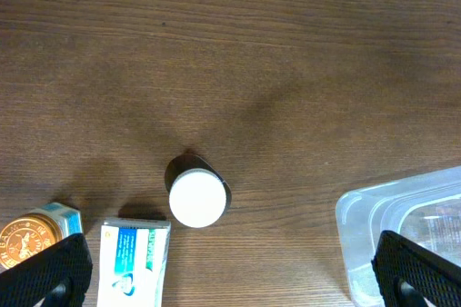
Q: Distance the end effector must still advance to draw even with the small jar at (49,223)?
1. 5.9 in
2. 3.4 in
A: 2.
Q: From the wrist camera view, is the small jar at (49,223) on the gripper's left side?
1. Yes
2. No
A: 1.
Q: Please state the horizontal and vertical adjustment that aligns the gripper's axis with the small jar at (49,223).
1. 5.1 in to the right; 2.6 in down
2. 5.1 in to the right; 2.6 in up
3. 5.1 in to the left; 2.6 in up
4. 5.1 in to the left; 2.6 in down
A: 4.
